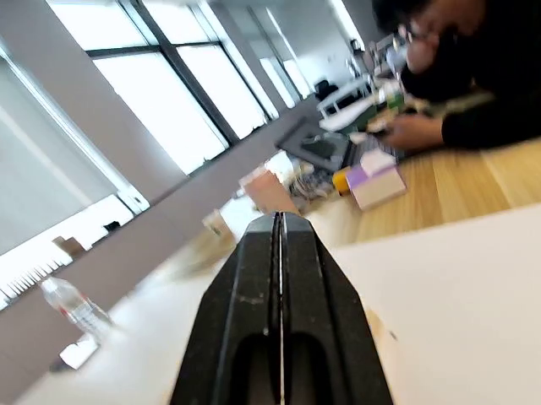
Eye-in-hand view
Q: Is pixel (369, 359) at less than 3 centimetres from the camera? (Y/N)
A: N
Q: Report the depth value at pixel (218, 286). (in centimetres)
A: 6.3 centimetres
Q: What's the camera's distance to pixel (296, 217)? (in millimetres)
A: 86 millimetres
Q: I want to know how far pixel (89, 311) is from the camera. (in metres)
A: 0.722 metres
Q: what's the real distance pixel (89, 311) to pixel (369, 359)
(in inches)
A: 35.3 inches
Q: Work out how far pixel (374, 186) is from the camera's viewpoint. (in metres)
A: 0.515 metres
